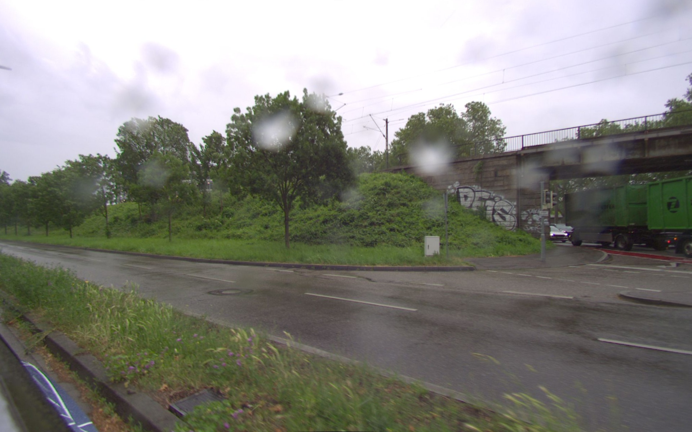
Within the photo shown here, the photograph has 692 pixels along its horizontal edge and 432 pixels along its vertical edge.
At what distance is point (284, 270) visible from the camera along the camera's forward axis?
48.2ft

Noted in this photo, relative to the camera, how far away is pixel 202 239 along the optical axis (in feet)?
101

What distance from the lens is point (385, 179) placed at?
2801cm

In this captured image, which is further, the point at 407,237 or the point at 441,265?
the point at 407,237

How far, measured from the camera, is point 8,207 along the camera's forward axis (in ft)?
214

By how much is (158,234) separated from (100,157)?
36.7ft

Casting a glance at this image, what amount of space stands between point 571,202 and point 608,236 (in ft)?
15.3

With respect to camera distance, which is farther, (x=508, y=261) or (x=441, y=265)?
(x=508, y=261)

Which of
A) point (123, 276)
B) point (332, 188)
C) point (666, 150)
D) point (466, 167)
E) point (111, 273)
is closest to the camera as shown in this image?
point (123, 276)

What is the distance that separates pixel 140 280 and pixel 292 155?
10265mm

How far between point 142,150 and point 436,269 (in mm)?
47424

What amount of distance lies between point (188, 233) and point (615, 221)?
33.8 meters

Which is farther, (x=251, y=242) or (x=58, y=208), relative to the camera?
(x=58, y=208)

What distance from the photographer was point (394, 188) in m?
26.7

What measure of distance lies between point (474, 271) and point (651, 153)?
16.0 metres

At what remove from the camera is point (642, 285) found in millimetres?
9394

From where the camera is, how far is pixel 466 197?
26.6 m

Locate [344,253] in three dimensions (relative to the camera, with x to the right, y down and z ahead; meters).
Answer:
(0.17, 1.71, 16.09)

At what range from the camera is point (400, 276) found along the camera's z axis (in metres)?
11.9

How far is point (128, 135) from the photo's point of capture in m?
43.5

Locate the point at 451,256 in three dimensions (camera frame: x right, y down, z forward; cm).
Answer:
(514, 186, 1667)

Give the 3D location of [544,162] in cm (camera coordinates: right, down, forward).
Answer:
(1377, -344, 2432)

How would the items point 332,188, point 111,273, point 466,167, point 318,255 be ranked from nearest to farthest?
point 111,273 → point 318,255 → point 332,188 → point 466,167
